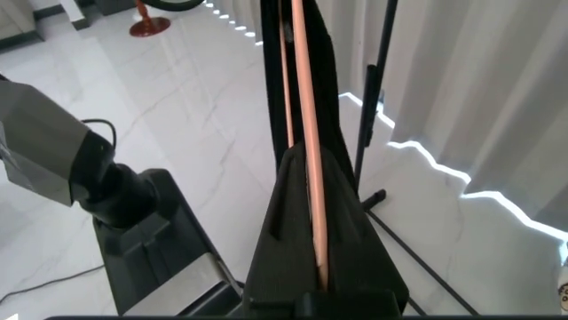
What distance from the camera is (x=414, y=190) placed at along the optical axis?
1350 mm

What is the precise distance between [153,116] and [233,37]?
102.9cm

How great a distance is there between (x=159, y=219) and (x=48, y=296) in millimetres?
1085

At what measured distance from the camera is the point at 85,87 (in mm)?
2166

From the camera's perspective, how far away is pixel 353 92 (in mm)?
1841

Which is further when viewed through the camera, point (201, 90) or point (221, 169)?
point (201, 90)

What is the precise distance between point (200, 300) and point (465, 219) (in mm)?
1239

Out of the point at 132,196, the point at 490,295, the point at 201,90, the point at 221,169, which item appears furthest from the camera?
the point at 201,90

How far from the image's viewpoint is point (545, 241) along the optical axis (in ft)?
3.687

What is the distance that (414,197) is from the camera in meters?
1.325

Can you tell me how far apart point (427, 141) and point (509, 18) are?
666mm

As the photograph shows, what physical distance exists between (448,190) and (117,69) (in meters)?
2.456

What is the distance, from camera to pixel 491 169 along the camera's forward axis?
4.164ft

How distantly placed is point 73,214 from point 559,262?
6.789 ft

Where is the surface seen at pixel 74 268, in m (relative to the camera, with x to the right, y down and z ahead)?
(-0.862, 0.450, 1.184)

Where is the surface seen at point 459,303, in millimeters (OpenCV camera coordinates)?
(644, 517, 1029)

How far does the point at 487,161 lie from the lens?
1272 mm

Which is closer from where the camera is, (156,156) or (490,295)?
(490,295)

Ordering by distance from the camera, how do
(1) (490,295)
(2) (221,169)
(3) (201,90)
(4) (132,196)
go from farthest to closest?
(3) (201,90), (2) (221,169), (1) (490,295), (4) (132,196)

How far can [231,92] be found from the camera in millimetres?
1948

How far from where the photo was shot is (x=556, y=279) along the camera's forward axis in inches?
40.66

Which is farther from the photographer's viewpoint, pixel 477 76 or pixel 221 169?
pixel 221 169

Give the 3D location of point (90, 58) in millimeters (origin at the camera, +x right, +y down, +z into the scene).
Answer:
(-1648, -887, 2454)
